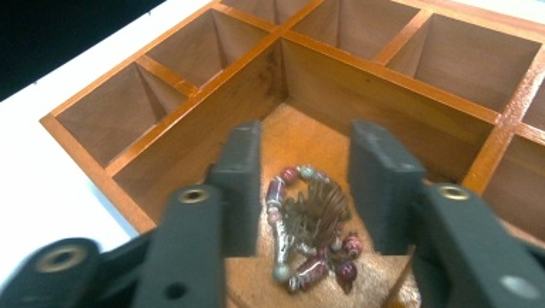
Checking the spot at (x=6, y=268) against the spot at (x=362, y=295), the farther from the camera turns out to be the spot at (x=6, y=268).
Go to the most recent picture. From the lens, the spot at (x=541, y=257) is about 6 centimeters away.
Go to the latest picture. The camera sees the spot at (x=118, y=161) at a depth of 14 centimeters.
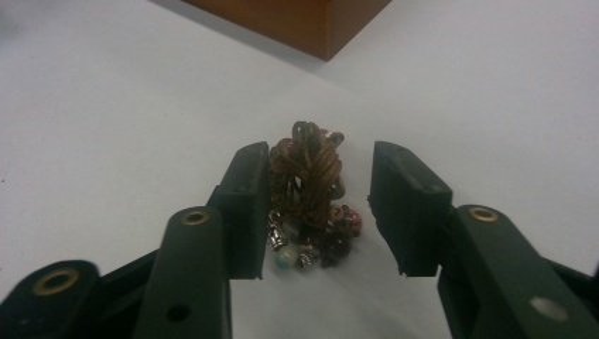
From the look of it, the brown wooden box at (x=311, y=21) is 16 centimeters from the camera.
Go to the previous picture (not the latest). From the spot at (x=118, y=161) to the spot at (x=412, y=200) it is 12 centimeters.
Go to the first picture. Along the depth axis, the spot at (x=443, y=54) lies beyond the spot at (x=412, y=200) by 11 centimeters.
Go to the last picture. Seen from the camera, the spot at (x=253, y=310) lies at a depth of 11 centimeters.
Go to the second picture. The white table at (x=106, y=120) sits 16 centimeters from the camera.
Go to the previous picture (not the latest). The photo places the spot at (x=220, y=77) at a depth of 16 centimeters.
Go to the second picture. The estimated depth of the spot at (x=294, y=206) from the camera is 11 centimeters.
